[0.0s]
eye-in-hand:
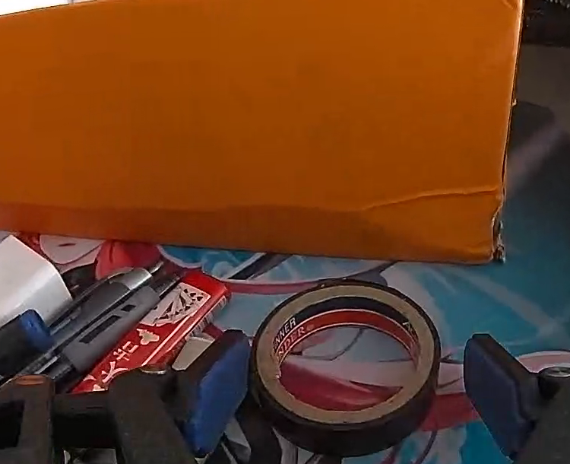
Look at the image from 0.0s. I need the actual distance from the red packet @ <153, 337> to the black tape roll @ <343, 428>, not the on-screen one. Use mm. 71 millimeters
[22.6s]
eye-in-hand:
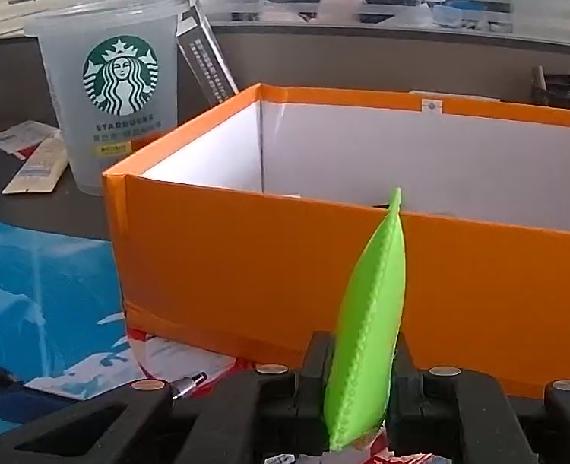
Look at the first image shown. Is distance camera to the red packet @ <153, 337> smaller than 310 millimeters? Yep
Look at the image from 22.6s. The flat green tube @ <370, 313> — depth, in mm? 105 millimeters
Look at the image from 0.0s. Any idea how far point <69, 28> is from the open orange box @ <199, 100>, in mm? 52 millimeters
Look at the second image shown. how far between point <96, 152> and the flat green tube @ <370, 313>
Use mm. 446 millimeters
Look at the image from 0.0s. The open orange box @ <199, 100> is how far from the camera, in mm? 180 millimeters
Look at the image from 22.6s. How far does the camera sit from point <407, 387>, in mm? 95 millimeters
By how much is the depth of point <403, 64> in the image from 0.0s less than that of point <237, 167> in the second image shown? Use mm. 278 millimeters
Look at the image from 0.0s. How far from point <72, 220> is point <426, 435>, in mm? 165 millimeters
